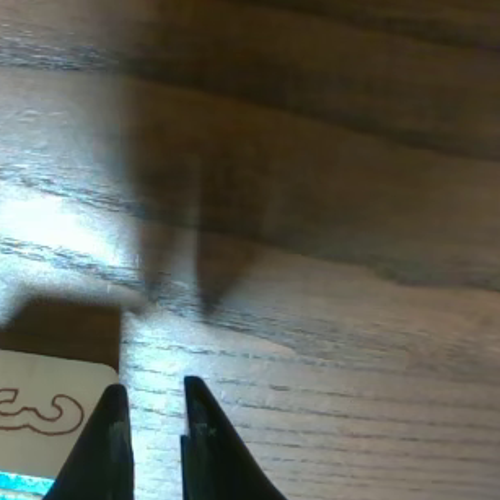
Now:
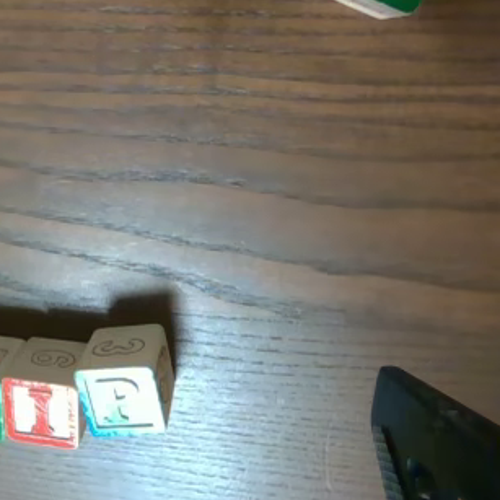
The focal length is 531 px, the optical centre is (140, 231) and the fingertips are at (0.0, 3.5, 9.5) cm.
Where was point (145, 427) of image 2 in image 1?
out of view
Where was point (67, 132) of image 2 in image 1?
out of view
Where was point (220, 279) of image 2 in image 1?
[193, 284]
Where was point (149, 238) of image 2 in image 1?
[51, 195]
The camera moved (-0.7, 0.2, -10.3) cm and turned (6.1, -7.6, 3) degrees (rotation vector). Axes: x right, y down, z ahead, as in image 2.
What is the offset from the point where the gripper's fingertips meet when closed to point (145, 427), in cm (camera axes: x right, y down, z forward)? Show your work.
In image 1: out of view, so can't triangulate
Estimated depth ≈ 19.6 cm
Right of the camera = (x − centre x) × depth / focal length = (145 − 140) × 19.6 / 531 = 0.2 cm
Down from the camera = (y − centre y) × depth / focal length = (427 − 231) × 19.6 / 531 = 7.2 cm
Offset = (right, down, depth) − fingertips = (0.2, 7.2, 19.6) − (0.0, 3.5, 9.5) = (0.2, 3.7, 10.1) cm
Between the fingers? no
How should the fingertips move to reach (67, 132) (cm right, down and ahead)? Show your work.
In image 1: out of view, so can't triangulate
Estimated depth ≈ 19.5 cm
Right of the camera = (x − centre x) × depth / focal length = (67 − 140) × 19.5 / 531 = -2.7 cm
Down from the camera = (y − centre y) × depth / focal length = (132 − 231) × 19.5 / 531 = -3.6 cm
Offset = (right, down, depth) − fingertips = (-2.7, -3.6, 19.5) − (0.0, 3.5, 9.5) = (-2.7, -7.1, 10.0) cm
Between the fingers? no
